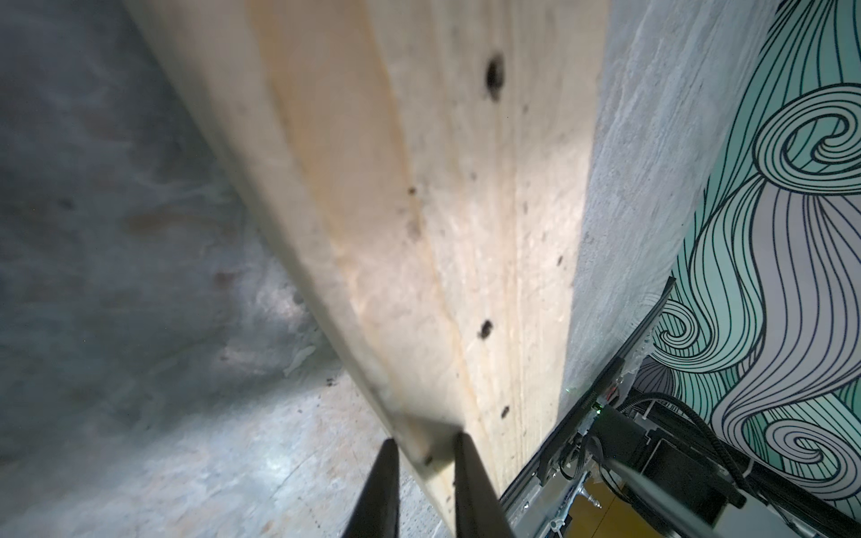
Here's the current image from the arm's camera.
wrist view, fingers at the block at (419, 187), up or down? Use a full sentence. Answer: Per the wrist feed, pointing the jaws at the block at (419, 187) needs a move up.
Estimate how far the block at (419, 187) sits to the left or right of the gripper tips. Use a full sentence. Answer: In the left-right direction, the block at (419, 187) is displaced from the claw by 0.1 cm left.
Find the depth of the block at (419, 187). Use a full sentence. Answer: The distance between the lens and the block at (419, 187) is 5.4 cm.
